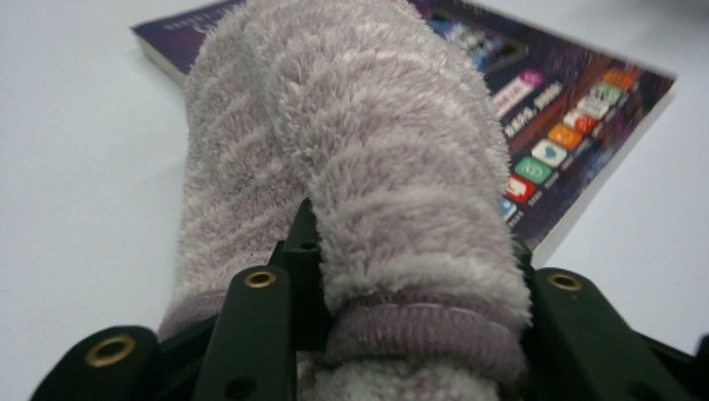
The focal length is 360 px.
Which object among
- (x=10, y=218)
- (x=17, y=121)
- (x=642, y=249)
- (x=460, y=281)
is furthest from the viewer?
(x=17, y=121)

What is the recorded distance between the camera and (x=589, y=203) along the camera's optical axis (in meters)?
0.160

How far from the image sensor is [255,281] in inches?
2.89

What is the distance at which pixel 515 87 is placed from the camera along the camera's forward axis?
196 millimetres

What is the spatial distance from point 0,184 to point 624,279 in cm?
28.6

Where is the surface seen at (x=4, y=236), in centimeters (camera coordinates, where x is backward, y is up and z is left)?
(-16.1, -1.6, 15.6)

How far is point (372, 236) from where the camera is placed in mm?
64

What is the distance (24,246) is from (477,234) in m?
0.192

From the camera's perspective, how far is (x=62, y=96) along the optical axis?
21.8cm

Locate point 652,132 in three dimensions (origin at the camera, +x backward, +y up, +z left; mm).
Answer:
(-183, 35, -152)

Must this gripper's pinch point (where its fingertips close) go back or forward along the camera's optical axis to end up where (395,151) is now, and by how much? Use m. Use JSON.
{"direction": "back", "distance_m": 0.045}

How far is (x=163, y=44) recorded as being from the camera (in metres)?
0.223

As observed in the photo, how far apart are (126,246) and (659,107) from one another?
0.275 m

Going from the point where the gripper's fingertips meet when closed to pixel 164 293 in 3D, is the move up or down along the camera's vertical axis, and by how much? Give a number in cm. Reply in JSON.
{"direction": "down", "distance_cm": 2.9}

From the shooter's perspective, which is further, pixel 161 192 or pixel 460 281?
pixel 161 192

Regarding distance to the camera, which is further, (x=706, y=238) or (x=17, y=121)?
(x=17, y=121)

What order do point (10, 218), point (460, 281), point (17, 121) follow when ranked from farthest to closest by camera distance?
point (17, 121) → point (10, 218) → point (460, 281)

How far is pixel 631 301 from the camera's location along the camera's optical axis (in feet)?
0.443

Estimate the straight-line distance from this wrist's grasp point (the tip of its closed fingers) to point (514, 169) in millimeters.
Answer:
82

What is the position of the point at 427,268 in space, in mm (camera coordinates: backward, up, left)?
(-58, -11, -12)

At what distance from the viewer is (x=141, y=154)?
0.613 feet

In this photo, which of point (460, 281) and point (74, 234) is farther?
point (74, 234)

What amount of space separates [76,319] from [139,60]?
0.566 feet

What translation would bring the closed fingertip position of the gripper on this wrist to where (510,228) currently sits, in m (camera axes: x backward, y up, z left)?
(-0.032, -0.003, -0.053)

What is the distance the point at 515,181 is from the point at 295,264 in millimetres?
120

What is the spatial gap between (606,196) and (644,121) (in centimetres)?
6.1

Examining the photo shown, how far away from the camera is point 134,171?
181 mm
